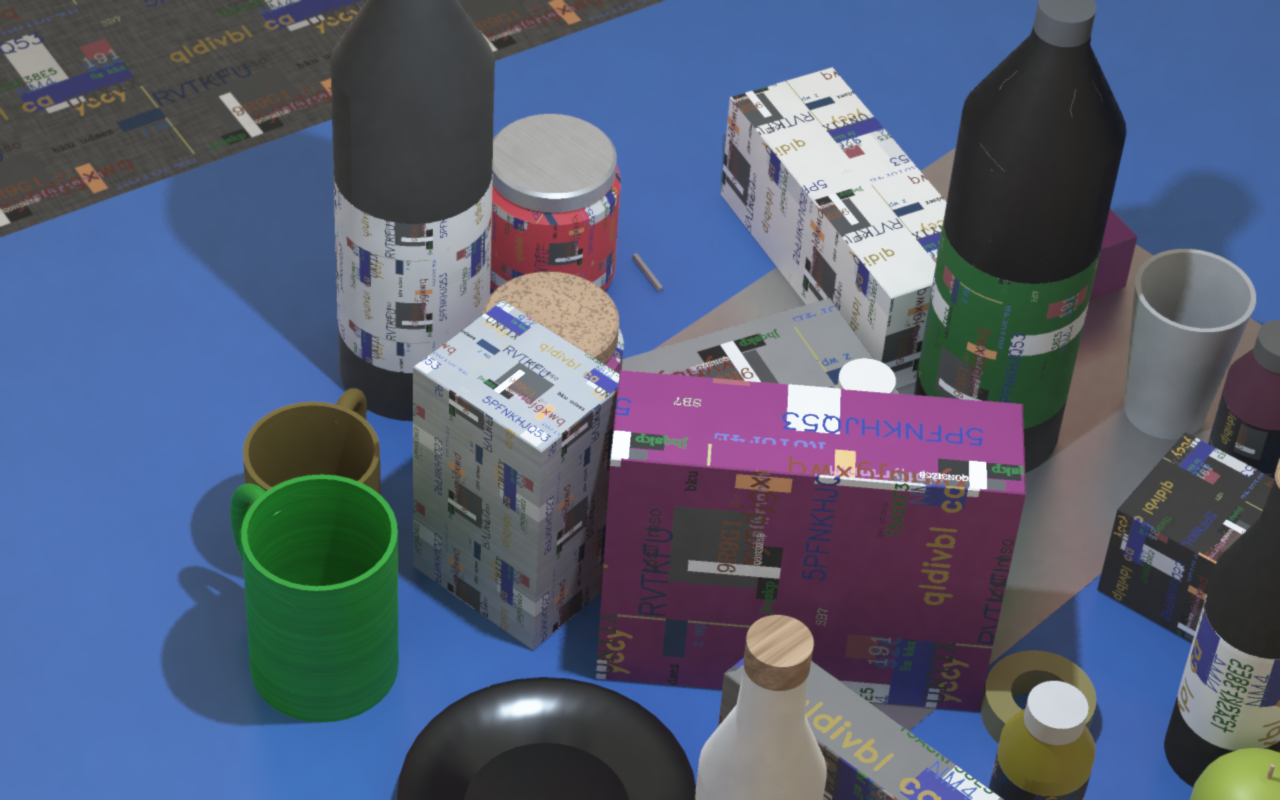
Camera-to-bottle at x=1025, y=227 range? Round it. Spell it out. One hundred fifty-five centimetres
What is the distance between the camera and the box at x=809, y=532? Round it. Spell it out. One hundred forty-eight centimetres
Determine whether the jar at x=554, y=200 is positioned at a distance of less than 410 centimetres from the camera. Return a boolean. True
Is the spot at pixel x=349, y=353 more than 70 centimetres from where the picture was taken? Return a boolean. True
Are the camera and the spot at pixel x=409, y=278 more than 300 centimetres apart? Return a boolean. False
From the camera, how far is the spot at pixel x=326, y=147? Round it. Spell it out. One hundred eighty-seven centimetres
